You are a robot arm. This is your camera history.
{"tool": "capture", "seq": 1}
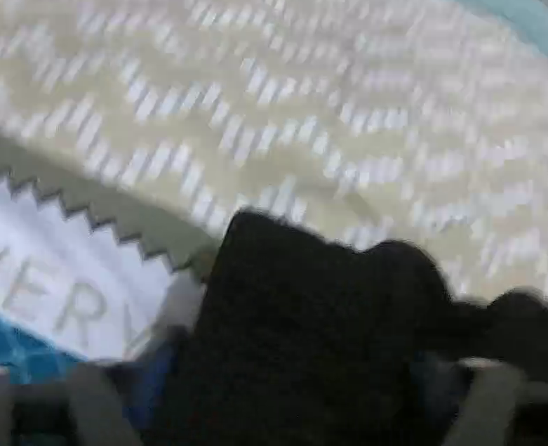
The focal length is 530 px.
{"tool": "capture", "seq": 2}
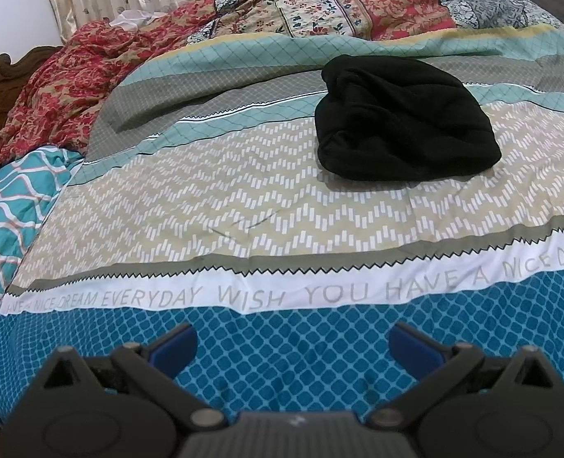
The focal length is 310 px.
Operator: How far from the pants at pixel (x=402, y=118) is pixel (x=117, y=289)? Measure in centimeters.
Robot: 37.9
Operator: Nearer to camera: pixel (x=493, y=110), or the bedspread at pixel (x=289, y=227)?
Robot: bedspread at pixel (x=289, y=227)
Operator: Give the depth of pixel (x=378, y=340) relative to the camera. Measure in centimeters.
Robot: 22.0
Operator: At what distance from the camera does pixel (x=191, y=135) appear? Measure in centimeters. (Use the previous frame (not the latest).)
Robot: 17.8
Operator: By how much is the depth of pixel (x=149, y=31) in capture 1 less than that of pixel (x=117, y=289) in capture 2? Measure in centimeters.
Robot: 11.0
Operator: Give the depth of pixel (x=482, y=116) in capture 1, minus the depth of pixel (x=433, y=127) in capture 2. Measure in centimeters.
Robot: -6.7
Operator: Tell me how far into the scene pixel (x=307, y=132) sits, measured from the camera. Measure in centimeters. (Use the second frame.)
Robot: 43.6
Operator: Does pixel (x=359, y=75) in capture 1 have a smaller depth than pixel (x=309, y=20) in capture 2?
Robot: Yes.
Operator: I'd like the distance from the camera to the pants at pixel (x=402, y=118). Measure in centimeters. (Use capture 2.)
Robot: 31.2
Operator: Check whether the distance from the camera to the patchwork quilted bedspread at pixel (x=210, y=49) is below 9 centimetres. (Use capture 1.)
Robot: No.
